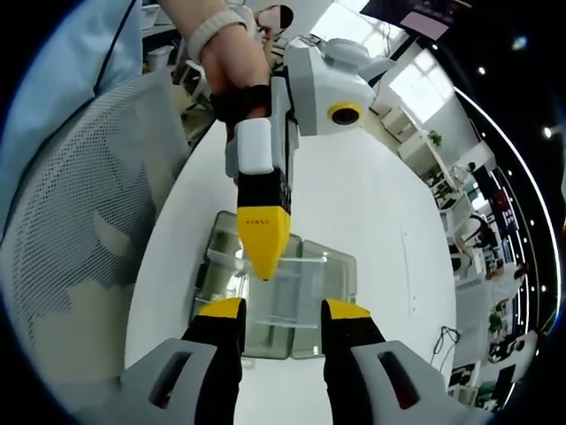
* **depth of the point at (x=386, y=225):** 45cm
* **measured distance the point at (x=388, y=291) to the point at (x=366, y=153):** 46cm
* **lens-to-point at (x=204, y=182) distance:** 27cm
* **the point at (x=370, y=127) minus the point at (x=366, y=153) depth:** 239cm
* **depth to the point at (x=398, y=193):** 58cm
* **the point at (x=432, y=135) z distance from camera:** 274cm
